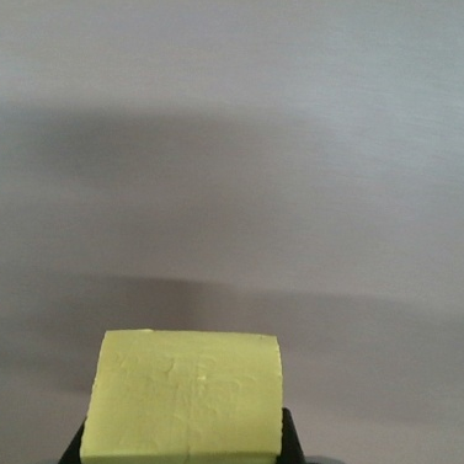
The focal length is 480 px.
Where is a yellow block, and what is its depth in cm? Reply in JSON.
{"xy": [181, 443], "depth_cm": 12.1}
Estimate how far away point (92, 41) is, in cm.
22.6
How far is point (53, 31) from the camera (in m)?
0.226
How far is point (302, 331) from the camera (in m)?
0.257
